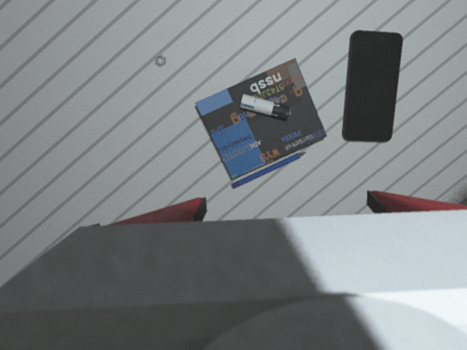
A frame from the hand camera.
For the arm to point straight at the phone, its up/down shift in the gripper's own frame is 2.3 in up.
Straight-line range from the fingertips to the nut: 13.2 in.
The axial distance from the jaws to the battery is 9.6 in.
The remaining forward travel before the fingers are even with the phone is 11.3 in.
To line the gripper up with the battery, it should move 0.4 in to the left and 1.2 in up.
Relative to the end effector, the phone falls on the right.
